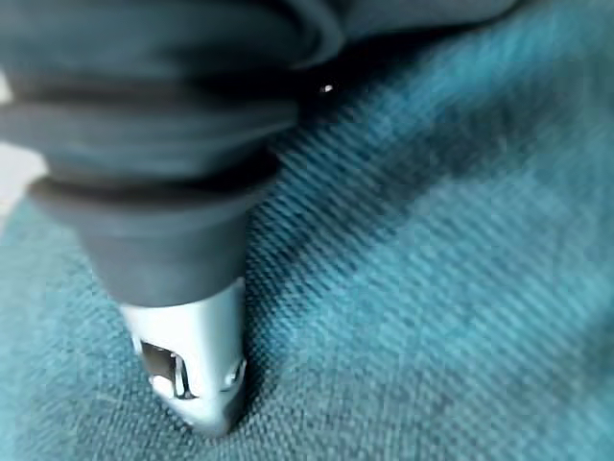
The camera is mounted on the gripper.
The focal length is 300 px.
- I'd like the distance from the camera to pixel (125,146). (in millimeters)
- approximately 48 mm
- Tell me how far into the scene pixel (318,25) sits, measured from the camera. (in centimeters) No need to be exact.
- approximately 5 cm
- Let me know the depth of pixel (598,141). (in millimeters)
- approximately 56 mm
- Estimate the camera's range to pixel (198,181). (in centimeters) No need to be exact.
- approximately 5 cm
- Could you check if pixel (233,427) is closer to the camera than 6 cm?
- no
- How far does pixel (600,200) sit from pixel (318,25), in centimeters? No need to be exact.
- approximately 6 cm
